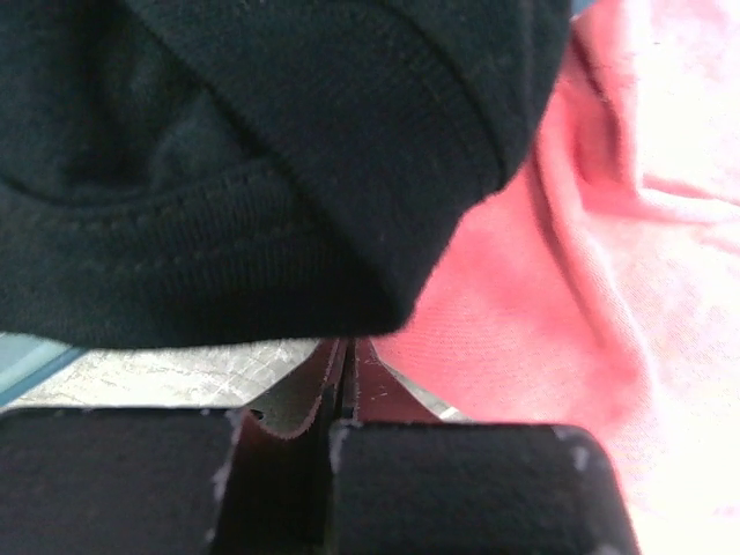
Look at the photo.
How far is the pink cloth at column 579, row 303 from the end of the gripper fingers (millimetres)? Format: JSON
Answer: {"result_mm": 81}
